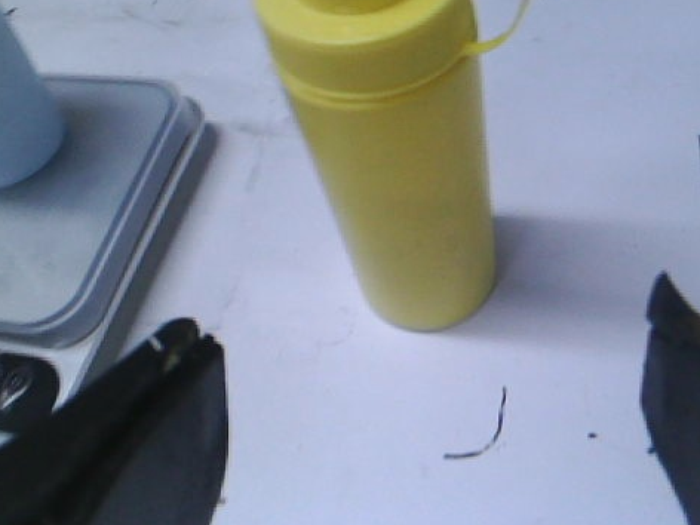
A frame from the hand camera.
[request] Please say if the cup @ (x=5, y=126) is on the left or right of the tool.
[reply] left
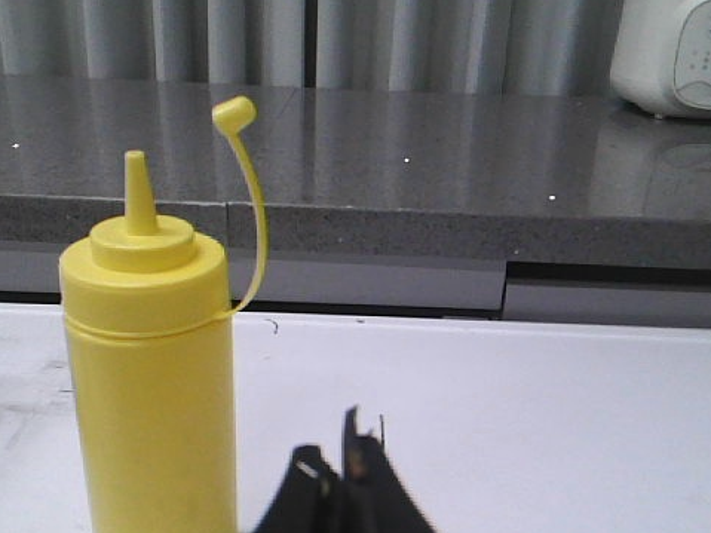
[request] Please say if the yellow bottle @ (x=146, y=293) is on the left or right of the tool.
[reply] left
